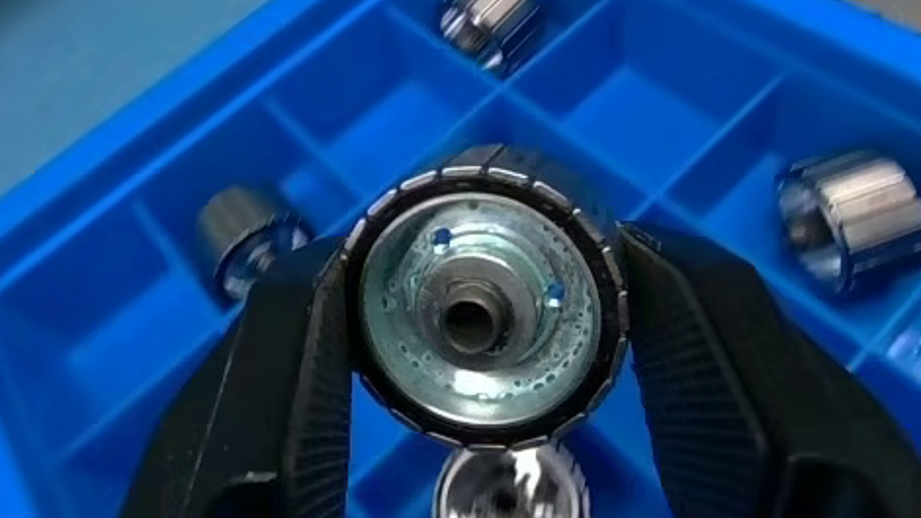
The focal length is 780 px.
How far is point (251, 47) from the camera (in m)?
0.23
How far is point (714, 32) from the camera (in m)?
0.21
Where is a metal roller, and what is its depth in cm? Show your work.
Position in the image: (851, 210)
Edge pixels: (786, 238), (919, 198)
Apparent size = sqrt((919 - 786)**2 + (238 - 198)**2) = 139 px
Actual size ~ 3.3 cm
Depth = focal length * actual size / apparent size = 780 * 3.3 / 139 = 18.5 cm
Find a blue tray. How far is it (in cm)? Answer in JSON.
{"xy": [691, 73], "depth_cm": 23.1}
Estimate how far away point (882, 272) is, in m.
0.19
